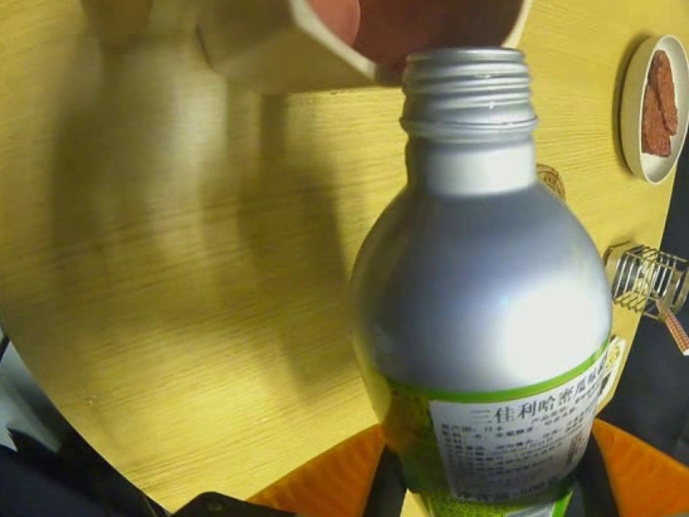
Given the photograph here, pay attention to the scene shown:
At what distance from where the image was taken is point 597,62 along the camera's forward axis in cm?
29.9

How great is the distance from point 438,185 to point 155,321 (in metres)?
0.177

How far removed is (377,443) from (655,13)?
592 mm

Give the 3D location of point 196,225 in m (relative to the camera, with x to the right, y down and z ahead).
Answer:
(-0.074, -0.018, 0.194)

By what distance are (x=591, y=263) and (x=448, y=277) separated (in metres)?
0.032

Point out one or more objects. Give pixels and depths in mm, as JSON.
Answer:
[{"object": "bottle", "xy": [480, 296], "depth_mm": 70}]

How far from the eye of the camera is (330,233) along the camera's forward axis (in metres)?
0.227

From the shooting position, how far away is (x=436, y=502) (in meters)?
0.105

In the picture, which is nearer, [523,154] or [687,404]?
[523,154]

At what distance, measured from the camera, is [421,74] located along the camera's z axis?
74 mm

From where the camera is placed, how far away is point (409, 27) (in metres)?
0.163

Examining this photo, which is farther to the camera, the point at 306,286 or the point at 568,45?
the point at 568,45

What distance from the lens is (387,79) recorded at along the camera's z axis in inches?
4.09

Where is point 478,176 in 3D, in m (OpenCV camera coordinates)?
(0.025, -0.018, 0.074)

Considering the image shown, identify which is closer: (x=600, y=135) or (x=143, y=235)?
(x=143, y=235)

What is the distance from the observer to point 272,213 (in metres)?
0.209

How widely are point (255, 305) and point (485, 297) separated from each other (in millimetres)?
169

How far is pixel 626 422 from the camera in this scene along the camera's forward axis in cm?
75.8
